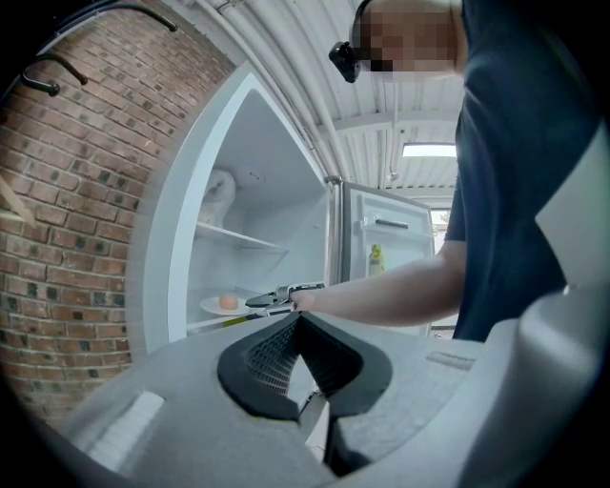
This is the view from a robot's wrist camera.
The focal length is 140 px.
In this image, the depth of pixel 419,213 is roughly 54.9 cm.
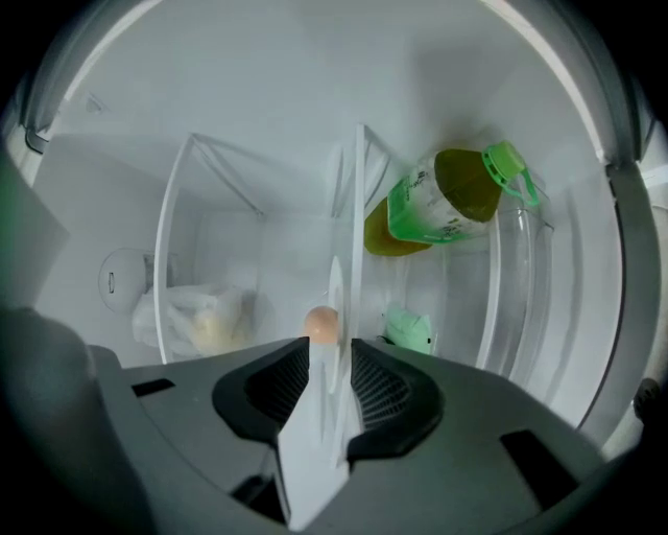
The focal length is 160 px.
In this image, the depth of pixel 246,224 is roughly 39.5 cm.
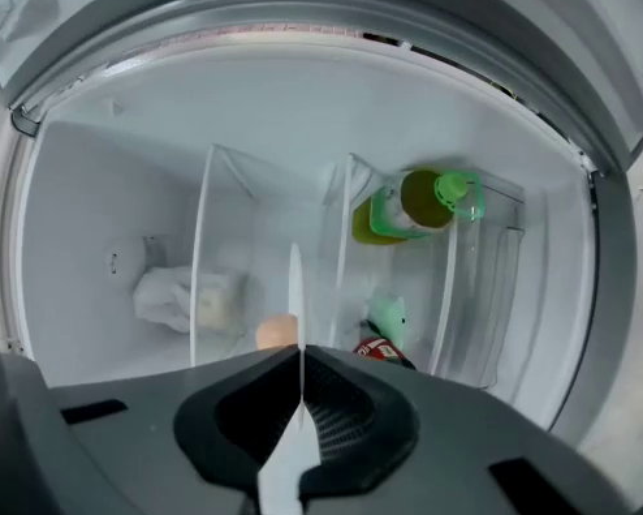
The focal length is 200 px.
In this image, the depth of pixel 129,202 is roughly 28.1 cm.
